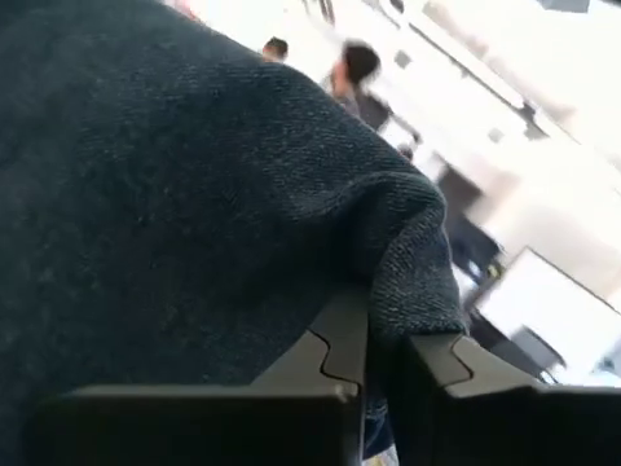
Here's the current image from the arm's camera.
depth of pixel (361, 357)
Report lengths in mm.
65 millimeters.

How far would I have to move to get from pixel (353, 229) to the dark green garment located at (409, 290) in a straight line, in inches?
1.2 inches.

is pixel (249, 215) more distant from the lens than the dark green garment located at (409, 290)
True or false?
True.

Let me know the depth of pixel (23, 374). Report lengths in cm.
13.5 centimeters.

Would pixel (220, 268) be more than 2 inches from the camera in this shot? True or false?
True.

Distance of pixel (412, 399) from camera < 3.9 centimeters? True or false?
False.

